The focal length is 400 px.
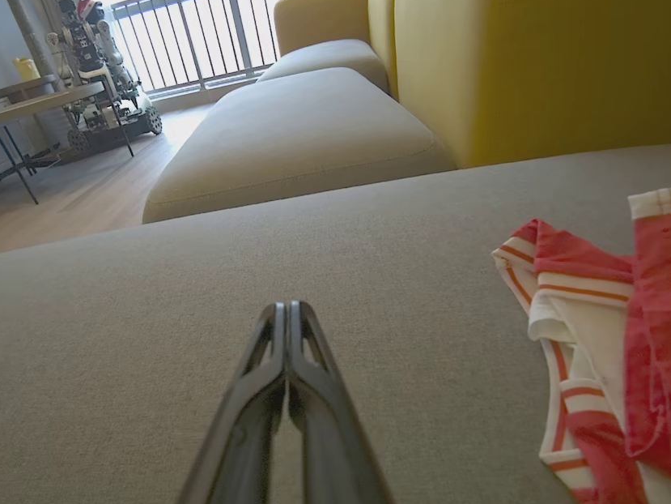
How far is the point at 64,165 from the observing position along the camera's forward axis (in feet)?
7.707

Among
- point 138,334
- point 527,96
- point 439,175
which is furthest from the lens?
point 527,96

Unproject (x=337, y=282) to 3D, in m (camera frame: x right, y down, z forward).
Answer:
(0.001, 0.022, 0.294)

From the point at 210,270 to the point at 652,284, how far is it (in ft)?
0.928

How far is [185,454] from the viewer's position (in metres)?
0.198

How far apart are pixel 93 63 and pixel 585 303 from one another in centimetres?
291.6

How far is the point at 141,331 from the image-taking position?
0.277m

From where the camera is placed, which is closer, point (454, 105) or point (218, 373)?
point (218, 373)

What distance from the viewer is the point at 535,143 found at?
0.600 meters

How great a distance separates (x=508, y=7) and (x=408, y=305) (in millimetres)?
469

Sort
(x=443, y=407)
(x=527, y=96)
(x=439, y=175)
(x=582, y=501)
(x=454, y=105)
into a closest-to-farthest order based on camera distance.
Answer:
(x=582, y=501)
(x=443, y=407)
(x=439, y=175)
(x=527, y=96)
(x=454, y=105)

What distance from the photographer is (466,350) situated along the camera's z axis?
0.231 metres

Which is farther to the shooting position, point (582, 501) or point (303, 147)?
point (303, 147)

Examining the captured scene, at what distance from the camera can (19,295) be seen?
0.357 meters

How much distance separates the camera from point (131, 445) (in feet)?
0.676

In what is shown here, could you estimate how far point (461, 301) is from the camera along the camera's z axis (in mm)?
261

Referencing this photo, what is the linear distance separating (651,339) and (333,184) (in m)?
0.530

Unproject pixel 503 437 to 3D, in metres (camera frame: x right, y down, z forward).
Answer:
(0.075, 0.083, 0.191)

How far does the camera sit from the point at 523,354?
0.736ft

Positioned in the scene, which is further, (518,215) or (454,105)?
(454,105)

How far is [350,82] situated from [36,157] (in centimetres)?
235.0

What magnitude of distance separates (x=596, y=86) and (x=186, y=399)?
609 mm

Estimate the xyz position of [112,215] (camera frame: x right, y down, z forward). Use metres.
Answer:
(-0.894, -0.147, 1.513)
